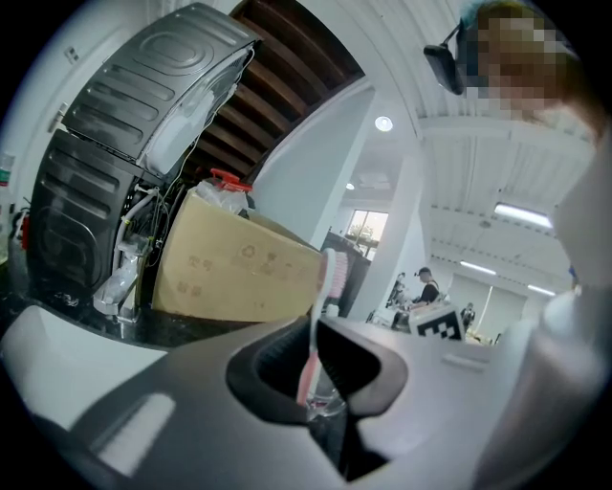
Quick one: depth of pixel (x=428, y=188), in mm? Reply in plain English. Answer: The camera sees pixel (x=428, y=188) at a depth of 1958 mm.
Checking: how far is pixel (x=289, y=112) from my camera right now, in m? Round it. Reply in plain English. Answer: Relative to the camera, pixel (x=289, y=112) sits at a depth of 1.25 m.
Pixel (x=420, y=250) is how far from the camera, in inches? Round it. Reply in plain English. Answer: Pixel (x=420, y=250) has a depth from the camera of 143 in.
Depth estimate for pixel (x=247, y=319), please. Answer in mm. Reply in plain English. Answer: From where the picture was taken, pixel (x=247, y=319) is about 396 mm away.
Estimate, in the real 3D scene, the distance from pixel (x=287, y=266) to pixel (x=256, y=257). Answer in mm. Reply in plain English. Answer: The distance separating pixel (x=287, y=266) and pixel (x=256, y=257) is roughly 97 mm.
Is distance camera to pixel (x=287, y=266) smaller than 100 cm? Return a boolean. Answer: True
